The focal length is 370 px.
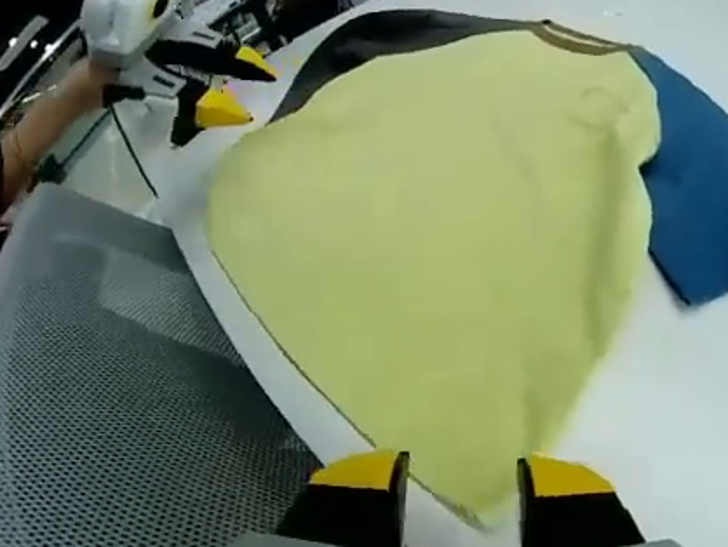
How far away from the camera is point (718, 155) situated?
160mm

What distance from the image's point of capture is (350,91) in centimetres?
34.2

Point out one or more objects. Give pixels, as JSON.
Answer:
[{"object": "grey perforated mesh", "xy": [103, 410]}]

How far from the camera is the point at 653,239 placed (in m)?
0.154

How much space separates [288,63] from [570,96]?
1.412 ft

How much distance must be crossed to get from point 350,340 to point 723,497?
0.673 ft

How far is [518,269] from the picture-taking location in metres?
0.178

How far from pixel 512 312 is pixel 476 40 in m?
0.327

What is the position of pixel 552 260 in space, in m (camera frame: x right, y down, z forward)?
(0.097, -0.007, 0.173)

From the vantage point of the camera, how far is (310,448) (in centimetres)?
17.4

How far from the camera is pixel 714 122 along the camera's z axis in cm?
17.5

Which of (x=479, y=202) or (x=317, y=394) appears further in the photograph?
(x=479, y=202)

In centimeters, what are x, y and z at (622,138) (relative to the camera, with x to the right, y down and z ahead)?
(16.0, -9.1, 18.2)

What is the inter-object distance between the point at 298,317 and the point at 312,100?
257 mm

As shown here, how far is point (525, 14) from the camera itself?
0.369 metres

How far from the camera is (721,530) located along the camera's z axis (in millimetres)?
69

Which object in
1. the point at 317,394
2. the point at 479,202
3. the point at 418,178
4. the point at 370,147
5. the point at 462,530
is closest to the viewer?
the point at 462,530

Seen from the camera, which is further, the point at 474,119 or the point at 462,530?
the point at 474,119
